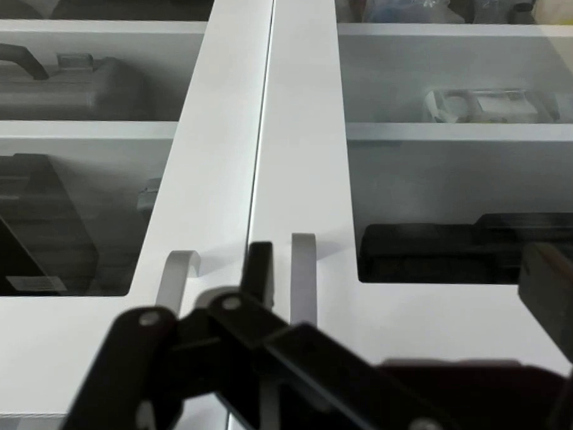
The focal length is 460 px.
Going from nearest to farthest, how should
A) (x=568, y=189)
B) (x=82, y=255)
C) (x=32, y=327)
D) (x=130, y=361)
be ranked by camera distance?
(x=130, y=361)
(x=32, y=327)
(x=568, y=189)
(x=82, y=255)

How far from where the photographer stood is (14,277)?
534 mm

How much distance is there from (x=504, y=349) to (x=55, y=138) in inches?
16.60

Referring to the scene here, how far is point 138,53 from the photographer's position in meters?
0.602

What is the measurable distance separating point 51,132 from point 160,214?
0.725ft

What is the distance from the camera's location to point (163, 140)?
1.465 feet

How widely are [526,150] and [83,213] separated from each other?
0.466 m

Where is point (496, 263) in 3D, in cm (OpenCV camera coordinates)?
(22.1, 5.1, 47.4)

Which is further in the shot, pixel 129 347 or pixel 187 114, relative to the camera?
pixel 187 114

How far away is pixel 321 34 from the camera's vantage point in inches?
17.01

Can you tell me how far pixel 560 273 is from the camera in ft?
0.433

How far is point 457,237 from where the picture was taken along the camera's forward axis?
0.504 meters

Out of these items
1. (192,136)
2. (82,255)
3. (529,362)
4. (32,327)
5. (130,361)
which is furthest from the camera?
(82,255)

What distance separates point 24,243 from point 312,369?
0.500m

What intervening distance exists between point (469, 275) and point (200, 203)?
1.017ft

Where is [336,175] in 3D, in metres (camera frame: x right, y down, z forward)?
(0.033, -0.027, 0.307)

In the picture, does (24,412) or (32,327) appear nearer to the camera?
(24,412)

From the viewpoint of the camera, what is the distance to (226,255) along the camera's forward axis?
0.278m

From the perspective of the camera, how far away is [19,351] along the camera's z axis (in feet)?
0.778

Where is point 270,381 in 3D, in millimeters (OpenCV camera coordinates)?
(-3, 34, 94)

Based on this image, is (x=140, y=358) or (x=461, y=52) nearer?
(x=140, y=358)

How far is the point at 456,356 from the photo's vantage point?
21.5 cm

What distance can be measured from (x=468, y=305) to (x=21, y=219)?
437mm
